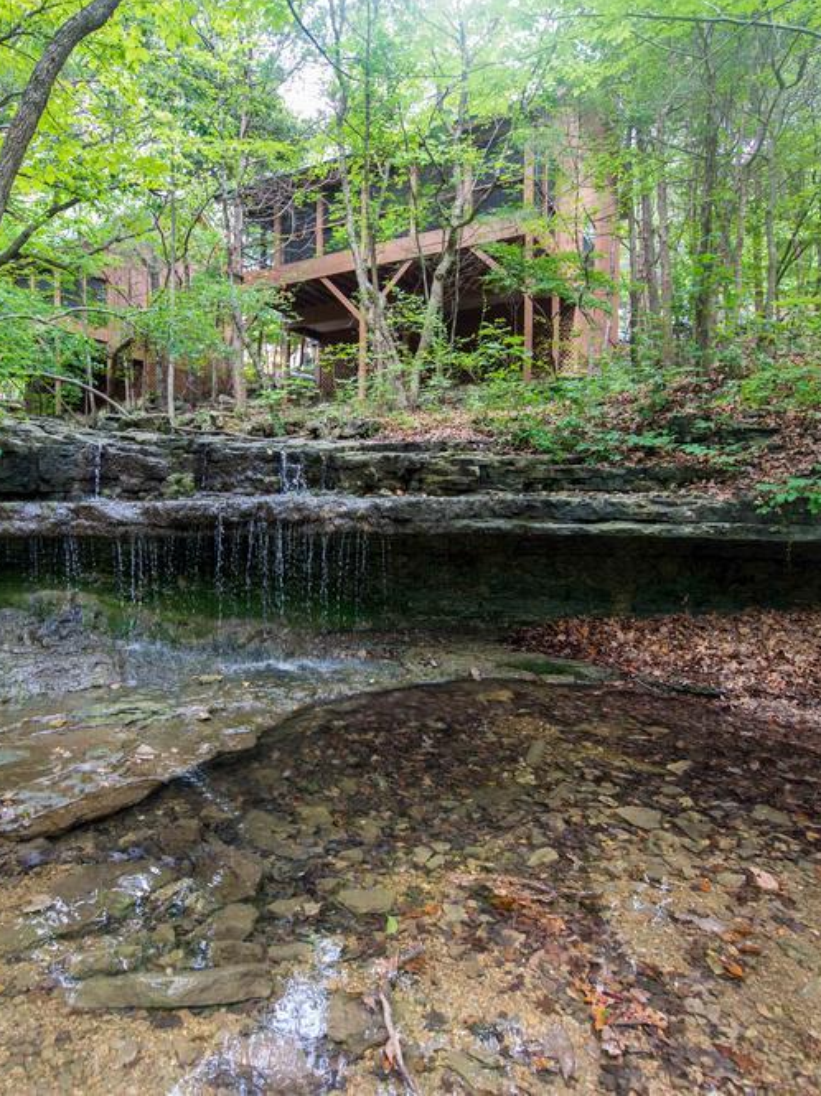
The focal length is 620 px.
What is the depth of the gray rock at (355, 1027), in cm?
211.1
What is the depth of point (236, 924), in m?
2.611
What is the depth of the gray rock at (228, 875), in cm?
292.7
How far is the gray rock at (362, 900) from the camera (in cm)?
277.9
